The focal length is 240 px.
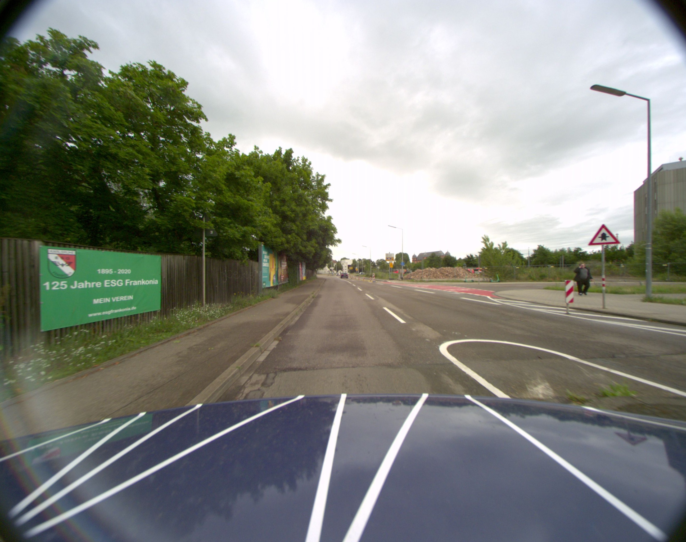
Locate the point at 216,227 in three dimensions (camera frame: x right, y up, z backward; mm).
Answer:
(-4145, 1501, -7811)

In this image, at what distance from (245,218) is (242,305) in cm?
348

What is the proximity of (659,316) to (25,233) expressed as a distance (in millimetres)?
18927

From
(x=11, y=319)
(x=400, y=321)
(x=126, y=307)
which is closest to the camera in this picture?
(x=11, y=319)

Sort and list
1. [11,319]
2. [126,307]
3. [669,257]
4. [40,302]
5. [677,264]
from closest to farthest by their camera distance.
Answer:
[11,319] → [40,302] → [126,307] → [677,264] → [669,257]

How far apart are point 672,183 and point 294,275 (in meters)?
86.9

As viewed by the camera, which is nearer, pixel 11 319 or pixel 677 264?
pixel 11 319

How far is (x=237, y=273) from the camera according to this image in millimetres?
10792

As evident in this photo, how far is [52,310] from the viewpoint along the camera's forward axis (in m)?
4.35

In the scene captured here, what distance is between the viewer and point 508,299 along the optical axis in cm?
1524

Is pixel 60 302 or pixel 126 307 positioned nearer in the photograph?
pixel 60 302

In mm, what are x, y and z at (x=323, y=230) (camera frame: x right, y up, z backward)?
(-2001, 4069, -22750)

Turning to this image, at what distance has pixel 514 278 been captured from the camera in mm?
30885

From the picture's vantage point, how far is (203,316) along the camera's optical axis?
22.9 ft

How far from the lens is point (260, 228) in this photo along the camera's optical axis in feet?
28.2

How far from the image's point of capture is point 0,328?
3721 mm

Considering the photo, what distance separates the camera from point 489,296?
1753cm

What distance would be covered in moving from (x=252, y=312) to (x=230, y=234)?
315cm

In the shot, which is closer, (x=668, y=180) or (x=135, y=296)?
(x=135, y=296)

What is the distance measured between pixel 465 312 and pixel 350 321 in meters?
5.37

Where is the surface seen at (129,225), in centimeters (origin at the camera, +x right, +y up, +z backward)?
(-621, 139, -695)

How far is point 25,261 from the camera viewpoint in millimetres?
4021

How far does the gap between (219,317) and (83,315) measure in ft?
9.94
